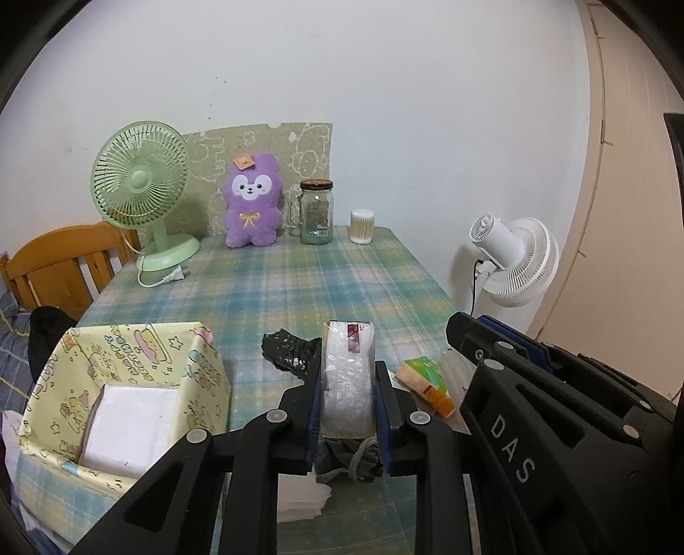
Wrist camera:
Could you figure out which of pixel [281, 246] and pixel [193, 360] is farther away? pixel [281, 246]
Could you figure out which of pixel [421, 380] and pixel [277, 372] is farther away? pixel [277, 372]
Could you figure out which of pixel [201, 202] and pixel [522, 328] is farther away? pixel [522, 328]
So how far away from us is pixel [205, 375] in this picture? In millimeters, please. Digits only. 186
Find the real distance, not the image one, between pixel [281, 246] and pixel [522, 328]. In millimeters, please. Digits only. 1268
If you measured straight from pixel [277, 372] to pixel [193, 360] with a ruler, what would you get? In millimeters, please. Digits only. 129
